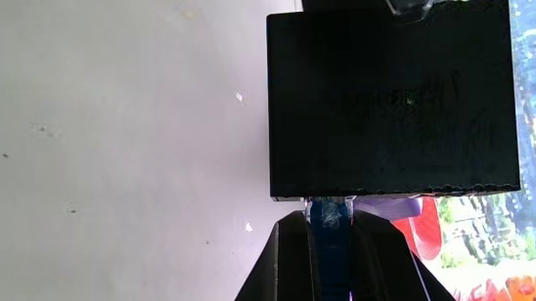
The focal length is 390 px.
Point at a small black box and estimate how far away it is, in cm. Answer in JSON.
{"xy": [385, 107], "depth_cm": 8.8}
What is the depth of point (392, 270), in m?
0.072
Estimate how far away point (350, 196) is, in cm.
9.3
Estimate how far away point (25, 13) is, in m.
0.172
